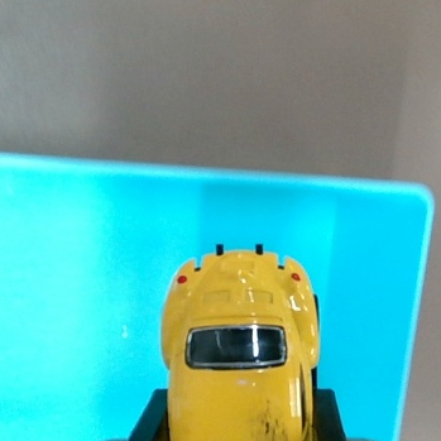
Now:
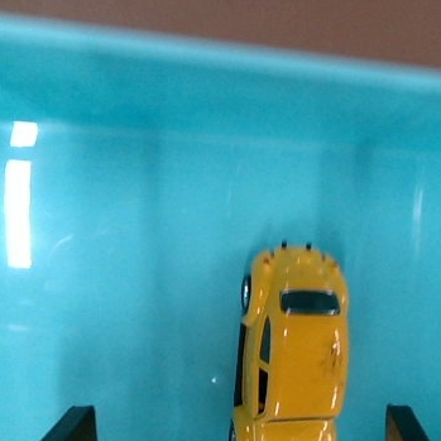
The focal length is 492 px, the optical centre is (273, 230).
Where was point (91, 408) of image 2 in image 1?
on the gripper
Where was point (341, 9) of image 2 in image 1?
[220, 83]
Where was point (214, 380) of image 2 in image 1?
[124, 338]
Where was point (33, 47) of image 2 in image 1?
[3, 168]
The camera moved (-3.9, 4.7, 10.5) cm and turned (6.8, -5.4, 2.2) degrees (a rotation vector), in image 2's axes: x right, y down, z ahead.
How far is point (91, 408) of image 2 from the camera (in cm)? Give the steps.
In image 1: it moves with the camera, so can't triangulate
Depth by eye ≈ 14.7 cm
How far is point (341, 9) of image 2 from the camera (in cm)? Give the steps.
In image 1: (220, 83)
Lens distortion: small
With the camera's turn undone = (220, 83) rotated by (-6.8, 5.4, -2.2) degrees = (263, 147)
Shift in y = 147 − 9 = 138 px
Pixels from centre = 147 − 230 = -83 px
Depth = (focal length × move down − pixels from centre × move ahead) / shift = (492 × 4.7 − (-83) × 10.5) / 138 = (2312.4 − (-871.5)) / 138 = 3183.9 / 138 = 23.1 cm
